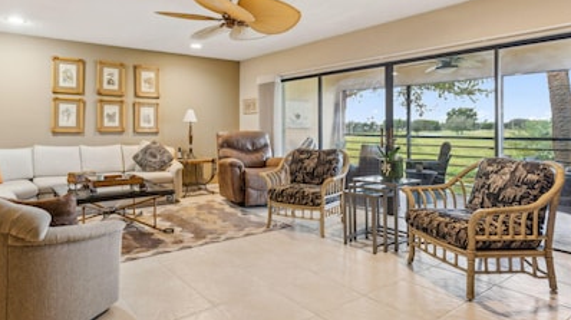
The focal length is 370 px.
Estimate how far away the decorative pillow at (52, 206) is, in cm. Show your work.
Endpoints: (9, 200), (72, 193)
Actual size ~ 35.4 cm
Size in pixels = sqrt((72 - 9)**2 + (200 - 193)**2) = 63 px
Depth = focal length * actual size / size in pixels = 370 * 35.4 / 63 = 207.9 cm
